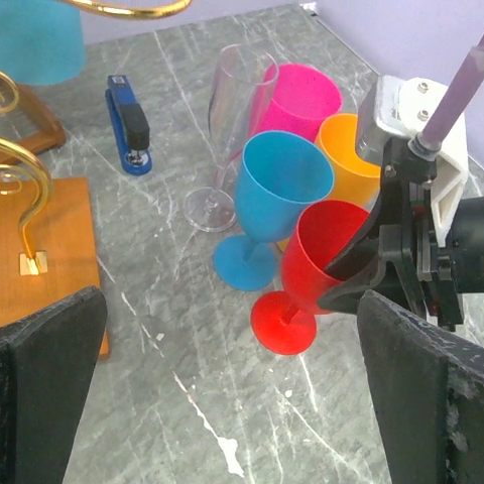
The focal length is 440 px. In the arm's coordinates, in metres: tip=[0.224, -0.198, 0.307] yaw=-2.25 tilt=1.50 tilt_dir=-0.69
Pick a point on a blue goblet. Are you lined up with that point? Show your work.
Blue goblet: at (285, 176)
Spot straight below the gripper: (163, 449)
Offset right in the picture ≈ 0.081 m
Offset up in the picture ≈ 0.230 m
Picture right, in the arm's axes = (cos(yaw), sin(yaw)) = (cos(-2.25), sin(-2.25)) = (-0.628, -0.778)
Picture up, in the arm's axes = (-sin(yaw), cos(yaw)) = (0.778, -0.628)
Move = offset right × picture right + offset up × picture up = 0.081 × (-0.628, -0.778) + 0.230 × (0.778, -0.628) = (0.128, -0.207) m
Target = tip + move = (0.224, -0.198) + (0.128, -0.207) = (0.352, -0.405) m
Length of the move = √(0.128² + (-0.207)²) = 0.243 m
Lined up (within 0.02 m)? 0.243 ≥ 0.02, so no
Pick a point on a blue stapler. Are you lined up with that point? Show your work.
Blue stapler: at (131, 130)
Spot straight below the gripper: (163, 449)
Offset right in the picture ≈ -0.080 m
Offset up in the picture ≈ 0.319 m
Picture right, in the arm's axes = (cos(yaw), sin(yaw)) = (cos(-2.25), sin(-2.25)) = (-0.628, -0.778)
Picture up, in the arm's axes = (-sin(yaw), cos(yaw)) = (0.778, -0.628)
Move = offset right × picture right + offset up × picture up = -0.080 × (-0.628, -0.778) + 0.319 × (0.778, -0.628) = (0.298, -0.138) m
Target = tip + move = (0.224, -0.198) + (0.298, -0.138) = (0.522, -0.336) m
Length of the move = √(0.298² + (-0.138)²) = 0.328 m
Lined up (within 0.02 m)? 0.328 ≥ 0.02, so no
